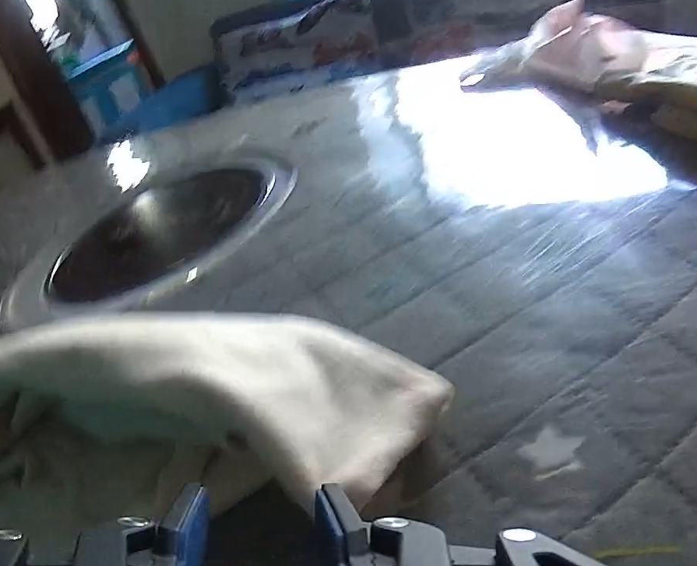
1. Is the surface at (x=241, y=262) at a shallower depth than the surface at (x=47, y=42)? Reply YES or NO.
YES.
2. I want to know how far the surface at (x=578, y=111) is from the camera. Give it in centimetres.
45.6 centimetres.
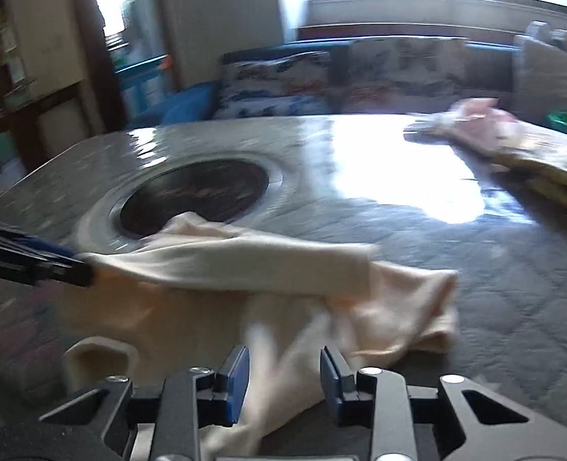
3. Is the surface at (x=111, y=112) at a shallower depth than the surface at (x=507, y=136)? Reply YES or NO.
NO.
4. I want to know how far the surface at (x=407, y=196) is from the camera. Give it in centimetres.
41.6 centimetres.
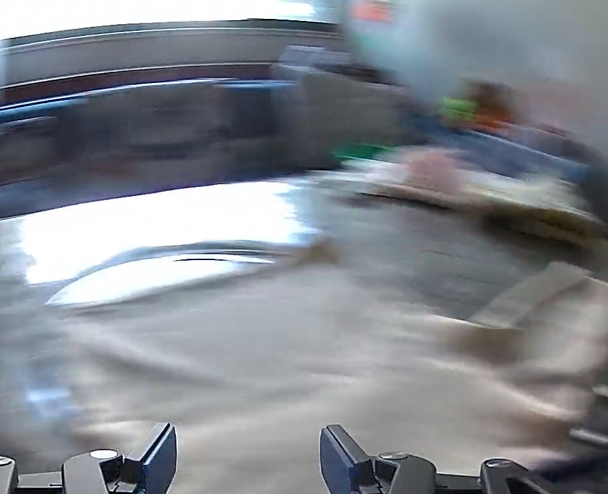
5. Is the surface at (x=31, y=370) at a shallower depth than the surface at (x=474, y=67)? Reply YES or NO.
YES.
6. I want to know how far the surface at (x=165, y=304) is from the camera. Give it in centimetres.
38.4 centimetres.
